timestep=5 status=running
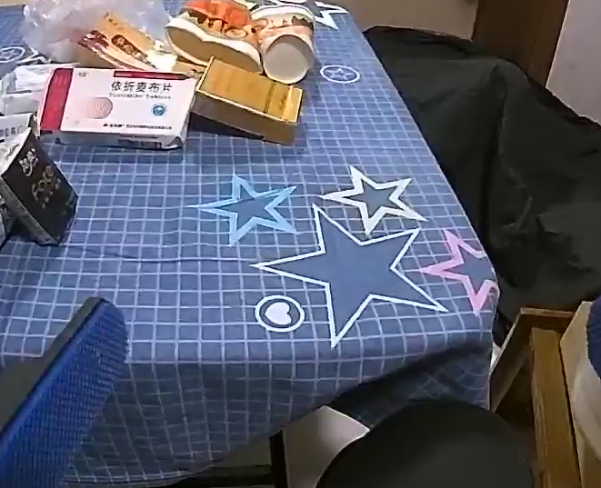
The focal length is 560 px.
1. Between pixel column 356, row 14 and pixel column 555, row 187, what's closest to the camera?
pixel column 555, row 187
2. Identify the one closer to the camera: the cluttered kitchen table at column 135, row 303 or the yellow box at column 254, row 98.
cluttered kitchen table
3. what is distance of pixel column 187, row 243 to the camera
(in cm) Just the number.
35.2
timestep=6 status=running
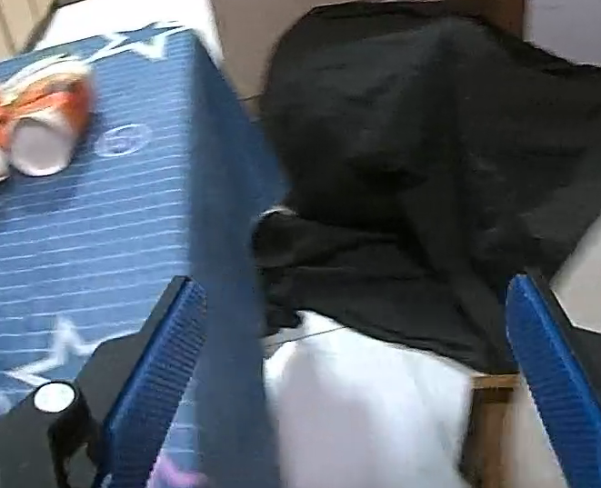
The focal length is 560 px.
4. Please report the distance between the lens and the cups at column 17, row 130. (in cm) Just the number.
36.4
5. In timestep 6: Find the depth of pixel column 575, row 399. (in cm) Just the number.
8.1
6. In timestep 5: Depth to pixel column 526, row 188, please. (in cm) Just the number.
96.8
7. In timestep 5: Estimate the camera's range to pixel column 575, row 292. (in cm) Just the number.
82.4
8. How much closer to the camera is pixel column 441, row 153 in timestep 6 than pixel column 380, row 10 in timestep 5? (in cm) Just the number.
46.8
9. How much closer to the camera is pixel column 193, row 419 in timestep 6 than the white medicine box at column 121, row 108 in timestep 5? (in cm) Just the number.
17.4
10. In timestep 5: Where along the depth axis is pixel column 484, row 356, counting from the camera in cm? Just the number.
33.5
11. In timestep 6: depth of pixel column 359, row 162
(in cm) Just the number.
82.1
